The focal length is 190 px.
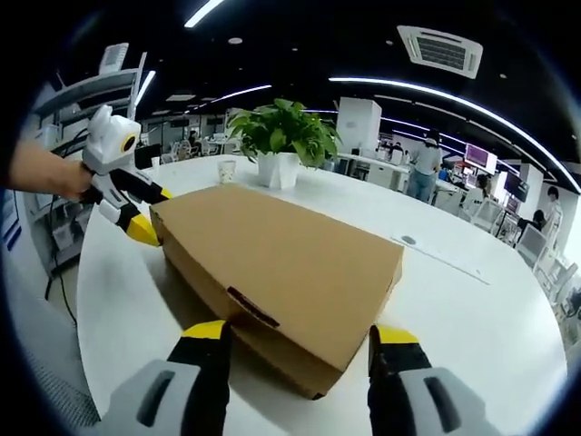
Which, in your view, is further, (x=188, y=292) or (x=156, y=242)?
(x=188, y=292)

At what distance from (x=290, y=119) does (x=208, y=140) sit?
6.090m

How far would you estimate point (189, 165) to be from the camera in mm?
1032

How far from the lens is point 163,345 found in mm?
136

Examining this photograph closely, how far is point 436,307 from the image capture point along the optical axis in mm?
219

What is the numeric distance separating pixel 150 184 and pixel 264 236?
0.723ft

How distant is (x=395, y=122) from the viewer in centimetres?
497.8

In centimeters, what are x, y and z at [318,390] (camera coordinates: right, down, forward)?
(1.2, 9.4, 8.7)

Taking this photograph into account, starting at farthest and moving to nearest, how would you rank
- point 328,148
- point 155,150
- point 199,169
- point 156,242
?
point 155,150, point 199,169, point 328,148, point 156,242

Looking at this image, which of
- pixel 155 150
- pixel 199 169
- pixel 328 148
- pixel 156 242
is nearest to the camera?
pixel 156 242

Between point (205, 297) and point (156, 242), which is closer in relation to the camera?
point (205, 297)

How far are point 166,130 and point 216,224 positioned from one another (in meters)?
7.257

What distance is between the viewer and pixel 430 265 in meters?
0.317

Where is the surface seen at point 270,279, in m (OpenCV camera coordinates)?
(-0.017, 0.028, 0.115)

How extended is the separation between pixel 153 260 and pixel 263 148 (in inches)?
17.89

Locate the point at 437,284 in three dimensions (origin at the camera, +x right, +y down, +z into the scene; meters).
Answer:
(0.245, 0.088, 0.265)

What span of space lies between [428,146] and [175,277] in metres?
2.871

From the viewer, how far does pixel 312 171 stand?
3.498 feet

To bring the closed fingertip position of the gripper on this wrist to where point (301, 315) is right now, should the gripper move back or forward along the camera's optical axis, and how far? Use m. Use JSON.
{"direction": "back", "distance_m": 0.034}

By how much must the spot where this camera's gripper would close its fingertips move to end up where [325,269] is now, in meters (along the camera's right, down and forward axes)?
(0.007, -0.032, 0.000)

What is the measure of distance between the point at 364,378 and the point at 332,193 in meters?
0.603

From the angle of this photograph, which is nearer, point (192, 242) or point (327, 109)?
point (192, 242)

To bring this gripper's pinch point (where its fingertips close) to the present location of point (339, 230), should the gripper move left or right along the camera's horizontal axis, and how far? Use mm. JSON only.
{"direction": "right", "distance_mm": 27}

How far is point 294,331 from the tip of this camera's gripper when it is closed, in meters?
0.046

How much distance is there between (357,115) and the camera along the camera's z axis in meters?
4.631

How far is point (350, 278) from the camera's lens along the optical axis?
0.122 meters

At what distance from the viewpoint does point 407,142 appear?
5.030 m
